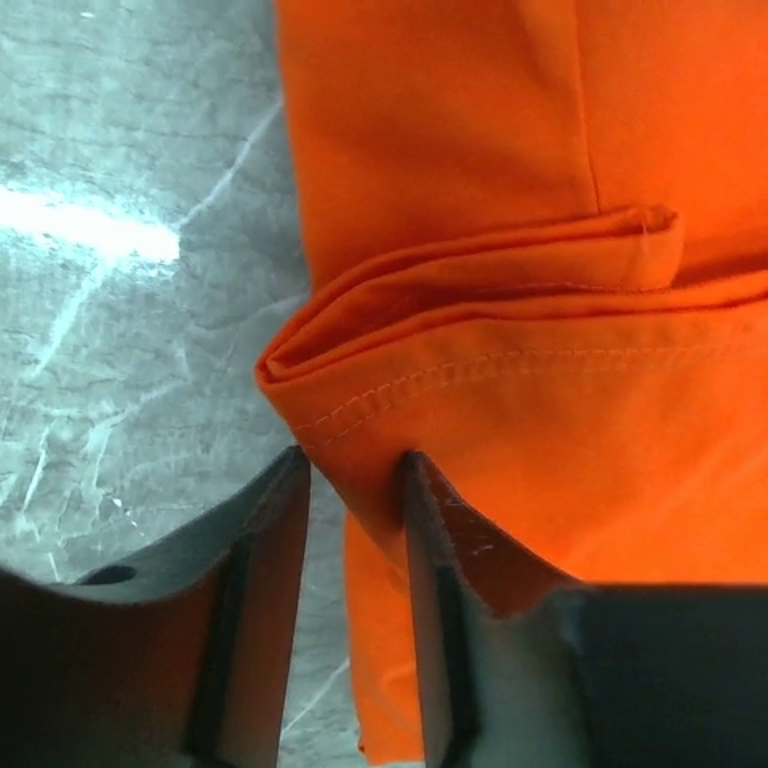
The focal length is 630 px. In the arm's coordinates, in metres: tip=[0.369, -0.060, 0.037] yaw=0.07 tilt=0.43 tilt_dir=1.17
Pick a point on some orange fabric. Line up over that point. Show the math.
Orange fabric: at (599, 223)
Spot straight below the gripper: (356, 459)
Error right in the picture ~ 0.052 m
Error up in the picture ~ 0.055 m
Picture right, in the arm's axes = (cos(yaw), sin(yaw)) = (cos(0.07), sin(0.07)) = (0.998, 0.070)
Picture up, in the arm's axes = (-sin(yaw), cos(yaw)) = (-0.070, 0.998)
Move = error right * picture right + error up * picture up = 0.052 * (0.998, 0.070) + 0.055 * (-0.070, 0.998) = (0.048, 0.059) m
New position = tip + move = (0.369, -0.060) + (0.048, 0.059) = (0.417, -0.001) m
Distance to move = sqrt(0.048**2 + 0.059**2) = 0.076 m
Lined up before moving (within 0.02 m)? 0.076 >= 0.02, so no
